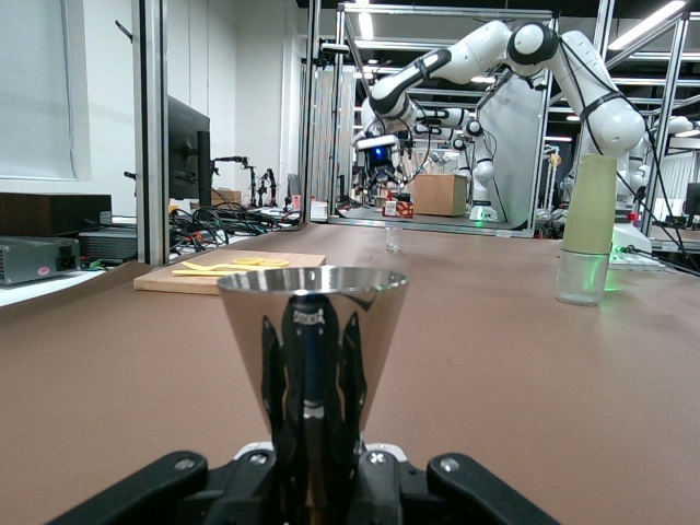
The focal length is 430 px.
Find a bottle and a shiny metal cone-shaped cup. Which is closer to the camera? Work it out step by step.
Bottle: pixel (586, 243), depth ≈ 65.5 cm
Shiny metal cone-shaped cup: pixel (312, 327), depth ≈ 9.5 cm
Depths: 9.5 < 65.5
Answer: shiny metal cone-shaped cup
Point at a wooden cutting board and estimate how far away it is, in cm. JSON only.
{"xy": [161, 279], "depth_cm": 60.7}
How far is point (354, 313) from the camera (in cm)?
9.8
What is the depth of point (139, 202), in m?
0.718
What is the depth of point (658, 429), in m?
0.304
